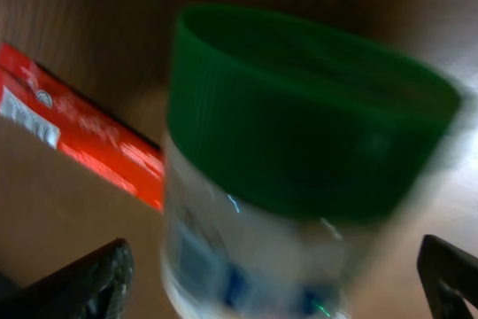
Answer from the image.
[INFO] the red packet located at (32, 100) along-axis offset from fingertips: 5.7 cm
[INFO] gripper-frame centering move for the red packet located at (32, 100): 11.0 cm to the left, 4.1 cm up
